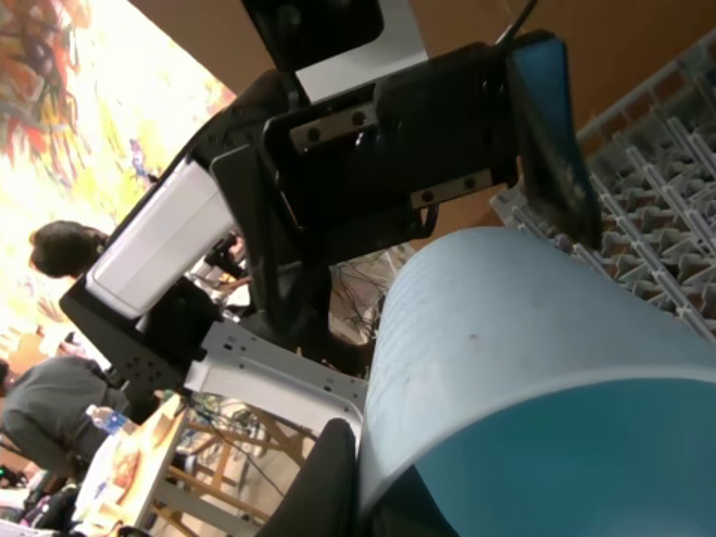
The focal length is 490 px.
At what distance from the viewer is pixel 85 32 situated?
2334 millimetres

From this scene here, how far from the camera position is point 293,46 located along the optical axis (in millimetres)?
173

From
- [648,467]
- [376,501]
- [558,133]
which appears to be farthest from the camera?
[558,133]

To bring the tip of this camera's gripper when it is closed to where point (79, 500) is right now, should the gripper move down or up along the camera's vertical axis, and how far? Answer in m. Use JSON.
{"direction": "down", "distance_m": 0.734}

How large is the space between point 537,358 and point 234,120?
10.00 inches

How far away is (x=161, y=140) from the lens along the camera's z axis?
2.584m

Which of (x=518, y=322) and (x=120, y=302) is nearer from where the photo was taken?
(x=518, y=322)

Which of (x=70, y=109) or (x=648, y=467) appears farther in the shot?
(x=70, y=109)

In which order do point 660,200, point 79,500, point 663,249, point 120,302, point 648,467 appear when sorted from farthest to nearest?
point 79,500
point 660,200
point 663,249
point 120,302
point 648,467

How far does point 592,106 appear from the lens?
2.333ft

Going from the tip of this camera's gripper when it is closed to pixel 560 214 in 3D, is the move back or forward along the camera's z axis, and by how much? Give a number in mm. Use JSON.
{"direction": "forward", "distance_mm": 68}

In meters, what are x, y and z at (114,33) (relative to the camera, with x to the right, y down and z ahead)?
(-1.183, -1.140, 2.327)

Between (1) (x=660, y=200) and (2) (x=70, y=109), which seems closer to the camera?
(1) (x=660, y=200)

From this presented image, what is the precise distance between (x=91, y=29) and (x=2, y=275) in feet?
5.708

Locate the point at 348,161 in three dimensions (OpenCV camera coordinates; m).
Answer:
(-0.004, -0.046, 0.210)

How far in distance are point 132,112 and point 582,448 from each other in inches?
111.93

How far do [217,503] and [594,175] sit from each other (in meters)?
2.316

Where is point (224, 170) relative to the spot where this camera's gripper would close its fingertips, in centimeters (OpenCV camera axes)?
(-5.0, -7.2, 8.8)

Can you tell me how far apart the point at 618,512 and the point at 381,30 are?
164 mm

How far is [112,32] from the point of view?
91.48 inches

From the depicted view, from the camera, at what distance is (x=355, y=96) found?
0.654 ft

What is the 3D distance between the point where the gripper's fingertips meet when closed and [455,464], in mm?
33

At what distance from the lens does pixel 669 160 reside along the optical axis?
63.1 centimetres

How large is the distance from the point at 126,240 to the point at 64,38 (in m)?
2.610

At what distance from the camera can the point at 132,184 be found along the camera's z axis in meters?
2.723

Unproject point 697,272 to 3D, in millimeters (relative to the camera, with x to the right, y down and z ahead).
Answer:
(366, 4, 517)

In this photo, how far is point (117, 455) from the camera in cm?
163.8
